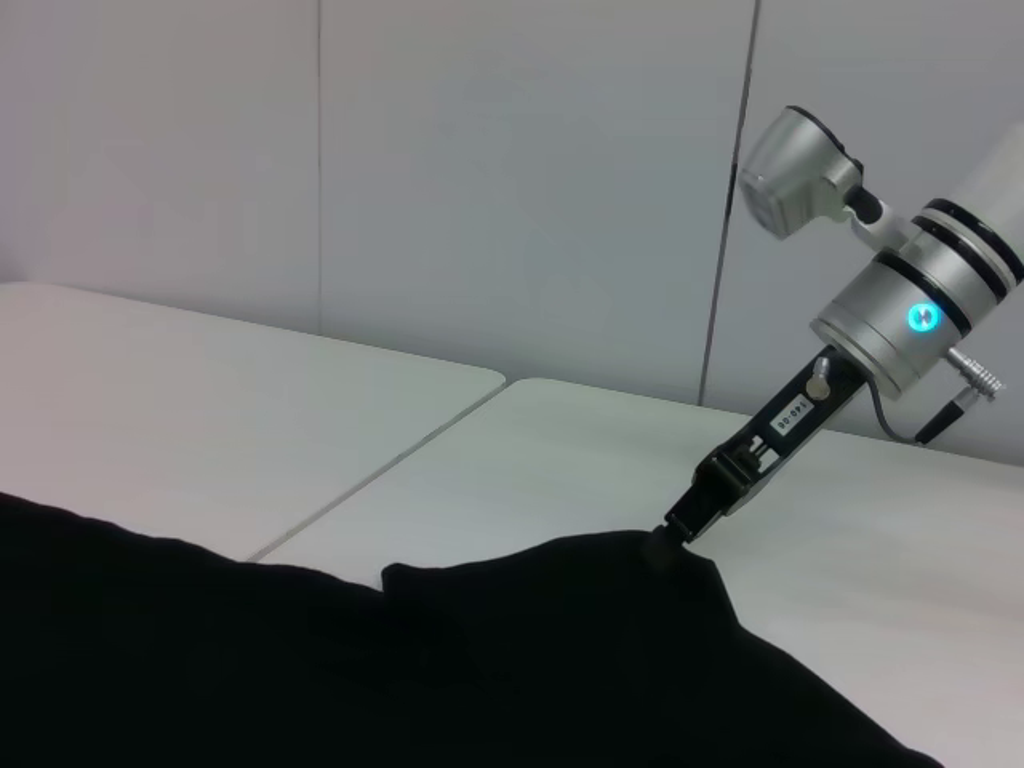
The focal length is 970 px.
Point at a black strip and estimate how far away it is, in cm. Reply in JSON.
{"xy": [887, 256], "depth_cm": 47.6}
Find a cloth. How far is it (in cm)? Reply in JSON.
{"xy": [552, 655], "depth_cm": 44.0}
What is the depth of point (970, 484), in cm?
70.8
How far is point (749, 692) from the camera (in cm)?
42.9
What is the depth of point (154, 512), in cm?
57.5
